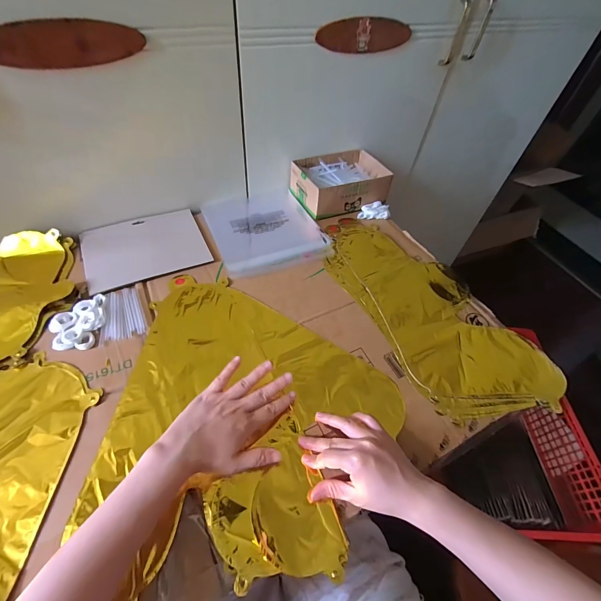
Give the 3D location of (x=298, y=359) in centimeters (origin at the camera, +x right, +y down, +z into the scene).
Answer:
(-0.3, 8.5, 45.1)

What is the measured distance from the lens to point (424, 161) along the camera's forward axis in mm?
1418

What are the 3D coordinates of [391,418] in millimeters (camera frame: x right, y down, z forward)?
(119, 155, 413)

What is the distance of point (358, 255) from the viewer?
0.59 meters

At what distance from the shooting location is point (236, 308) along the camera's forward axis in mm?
499

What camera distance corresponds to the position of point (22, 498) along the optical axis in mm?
328

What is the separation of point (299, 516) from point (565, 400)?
0.73 meters

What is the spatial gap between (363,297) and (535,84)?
1054 millimetres

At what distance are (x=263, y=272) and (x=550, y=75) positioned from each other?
3.677 ft

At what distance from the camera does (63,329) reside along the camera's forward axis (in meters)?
0.45

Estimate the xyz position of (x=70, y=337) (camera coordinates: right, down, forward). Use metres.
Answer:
(-0.320, 0.052, 0.439)

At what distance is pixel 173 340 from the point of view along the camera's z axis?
45.4 cm

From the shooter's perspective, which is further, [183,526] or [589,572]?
[589,572]

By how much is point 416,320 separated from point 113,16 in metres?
0.73

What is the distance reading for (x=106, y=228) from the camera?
0.59 meters

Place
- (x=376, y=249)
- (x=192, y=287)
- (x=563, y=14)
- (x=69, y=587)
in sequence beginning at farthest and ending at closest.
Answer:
1. (x=563, y=14)
2. (x=376, y=249)
3. (x=192, y=287)
4. (x=69, y=587)

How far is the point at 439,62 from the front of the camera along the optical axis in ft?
2.19

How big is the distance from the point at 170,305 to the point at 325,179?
42.1cm

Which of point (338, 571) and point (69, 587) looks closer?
point (69, 587)

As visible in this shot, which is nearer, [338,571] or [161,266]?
[338,571]

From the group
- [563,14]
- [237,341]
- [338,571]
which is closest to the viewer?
[338,571]

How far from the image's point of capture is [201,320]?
1.577 feet

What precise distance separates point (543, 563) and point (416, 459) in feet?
0.44
